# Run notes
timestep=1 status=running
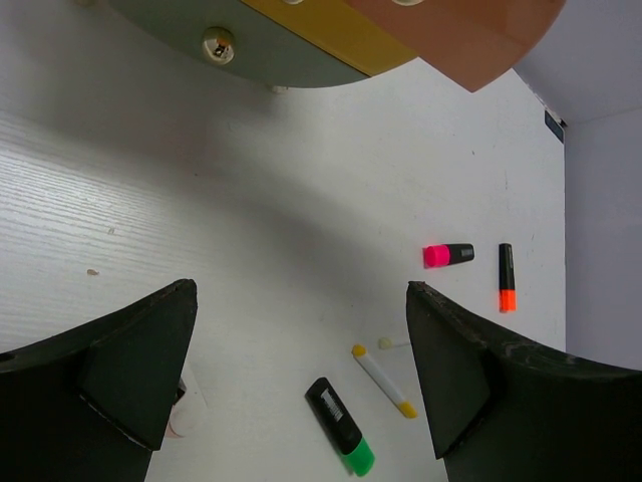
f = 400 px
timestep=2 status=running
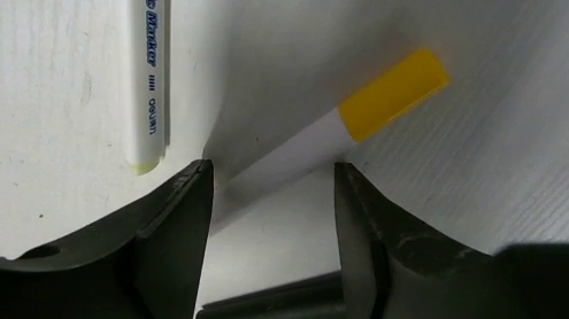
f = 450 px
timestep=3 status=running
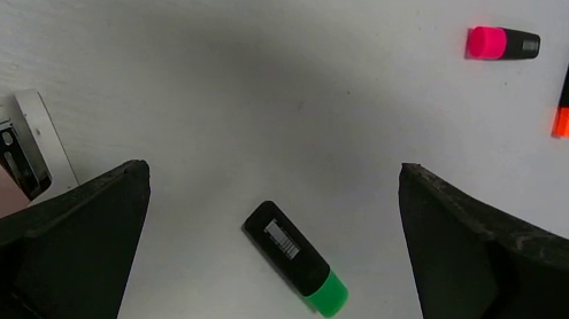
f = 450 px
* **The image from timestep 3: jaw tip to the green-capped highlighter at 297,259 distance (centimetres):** 16
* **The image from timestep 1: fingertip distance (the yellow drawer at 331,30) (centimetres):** 18
